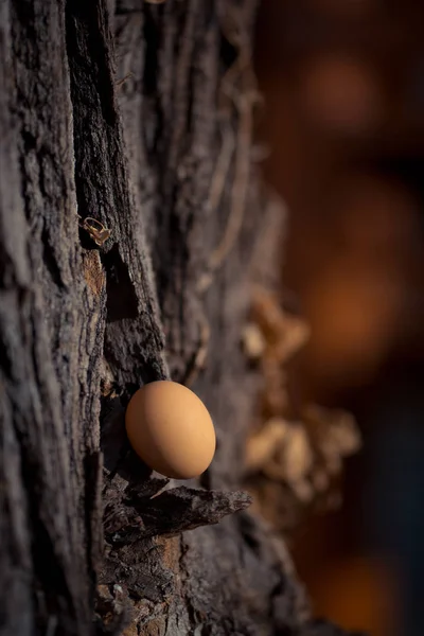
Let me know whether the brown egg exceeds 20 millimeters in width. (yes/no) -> yes
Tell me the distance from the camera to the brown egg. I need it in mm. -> approximately 431 millimeters
